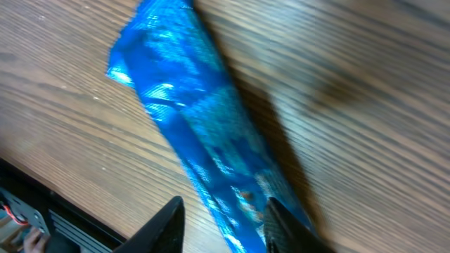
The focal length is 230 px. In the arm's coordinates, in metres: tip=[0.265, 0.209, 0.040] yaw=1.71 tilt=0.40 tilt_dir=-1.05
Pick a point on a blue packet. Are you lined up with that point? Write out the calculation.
Blue packet: pixel (166, 62)
Spot straight below the gripper: (241, 168)
Offset right in the image ≈ -0.040 m
Offset up in the image ≈ 0.048 m
Image right, in the arm's axes = (cos(yaw), sin(yaw)) = (cos(1.71), sin(1.71)) = (-0.139, 0.990)
Image up, in the arm's axes = (-sin(yaw), cos(yaw)) = (-0.990, -0.139)
Move = offset right * image right + offset up * image up = -0.040 * (-0.139, 0.990) + 0.048 * (-0.990, -0.139) = (-0.042, -0.046) m
Goal = tip + move = (0.265, 0.209) + (-0.042, -0.046) = (0.223, 0.163) m
Distance to move = sqrt((-0.042)^2 + (-0.046)^2) = 0.062 m
Lined up (within 0.02 m)? 0.062 >= 0.02, so no
